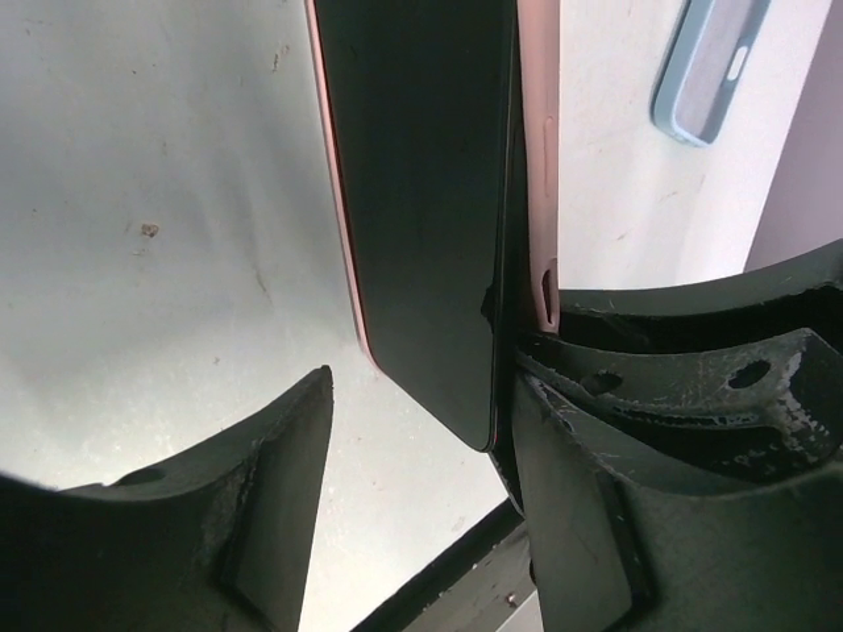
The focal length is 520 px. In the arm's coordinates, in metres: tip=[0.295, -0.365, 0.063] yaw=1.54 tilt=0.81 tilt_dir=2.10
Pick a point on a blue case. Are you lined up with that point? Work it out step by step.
Blue case: pixel (715, 38)
Where the gripper would land if it went straight down: (321, 316)
Gap right in the image ~ 0.260 m
Gap up in the image ~ 0.090 m
Image right, in the arm's axes = (cos(yaw), sin(yaw)) = (cos(1.54), sin(1.54)) = (0.031, 1.000)
Image up, in the arm's axes = (-sin(yaw), cos(yaw)) = (-1.000, 0.031)
Move = gap right * image right + gap up * image up = 0.260 * (0.031, 1.000) + 0.090 * (-1.000, 0.031) = (-0.082, 0.263) m
Target = tip + move = (0.295, -0.365) + (-0.082, 0.263) = (0.213, -0.102) m
Length of the move = sqrt((-0.082)**2 + 0.263**2) = 0.275 m
Lined up (within 0.02 m)? 0.275 >= 0.02, so no
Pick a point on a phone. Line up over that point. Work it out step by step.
Phone: pixel (419, 79)
Where the gripper would land if it went straight down: (321, 316)
Gap right in the image ~ 0.004 m
Gap up in the image ~ 0.080 m
Image right, in the arm's axes = (cos(yaw), sin(yaw)) = (cos(1.54), sin(1.54)) = (0.031, 1.000)
Image up, in the arm's axes = (-sin(yaw), cos(yaw)) = (-1.000, 0.031)
Move = gap right * image right + gap up * image up = 0.004 * (0.031, 1.000) + 0.080 * (-1.000, 0.031) = (-0.080, 0.006) m
Target = tip + move = (0.295, -0.365) + (-0.080, 0.006) = (0.215, -0.359) m
Length of the move = sqrt((-0.080)**2 + 0.006**2) = 0.080 m
Lined up before moving (within 0.02 m)? 0.080 >= 0.02, so no
